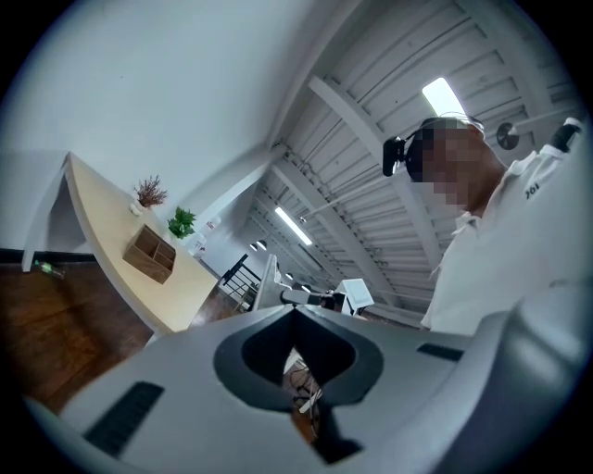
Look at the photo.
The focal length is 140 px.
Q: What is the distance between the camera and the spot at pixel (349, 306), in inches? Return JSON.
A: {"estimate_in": 9.8}
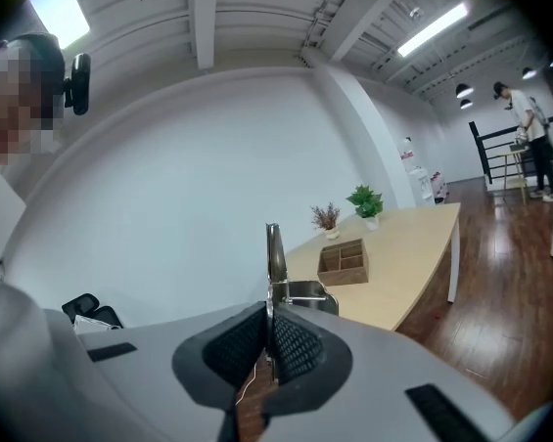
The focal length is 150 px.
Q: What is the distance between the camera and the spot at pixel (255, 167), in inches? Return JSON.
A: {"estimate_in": 46.8}
